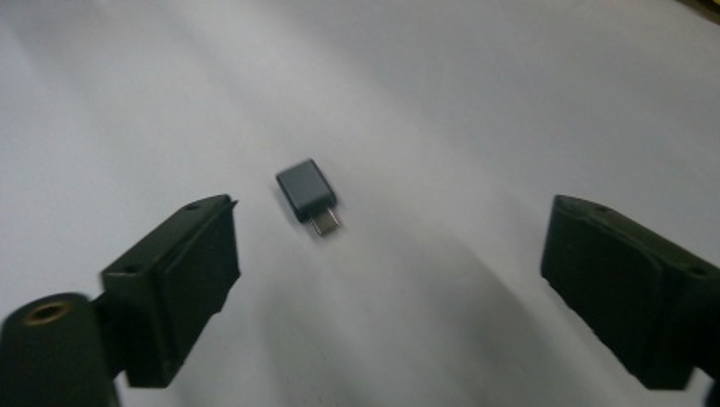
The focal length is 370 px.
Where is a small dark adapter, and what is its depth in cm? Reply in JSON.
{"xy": [306, 189], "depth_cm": 12.3}
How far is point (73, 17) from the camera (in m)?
0.183
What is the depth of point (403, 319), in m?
0.107
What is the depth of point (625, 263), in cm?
6.9
